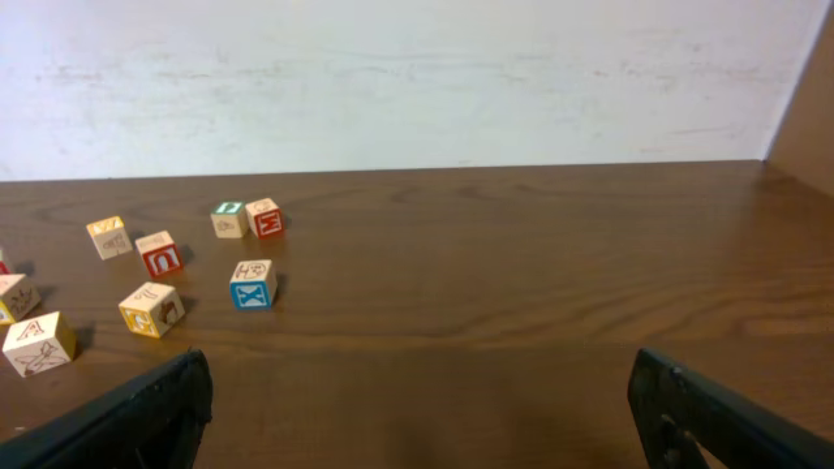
Operator: If a robot used the lettered block seen at (253, 284)'s position as its estimate of where the drawing block seen at (108, 233) is, which way would that estimate be off in the image, right or left?
Robot: Right
Operator: To make the drawing block seen at (108, 233)'s bounding box enclose the lettered block seen at (253, 284) as well, do you extend it on the left or right side?
Robot: Right
